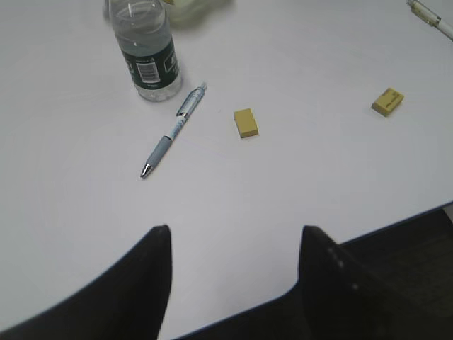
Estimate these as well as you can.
(1) In a photo editor, should I drag the bottle near (139, 21) left or right to bring it horizontally closer to the eraser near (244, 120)?
Solution: Right
(2) Which direction, right or left from the camera's perspective, does the bottle near (139, 21) travel if someone pushes it directly toward the eraser?
Solution: Right
(3) Reading the image from its top edge downward, does the bottle near (139, 21) come before the eraser?
Solution: Yes
(4) Plotting raw top-origin pixel (x, y) centers on a standard y-up chart, which point sits nearer the chart's bottom, the eraser or the bottle near (139, 21)?
Solution: The bottle
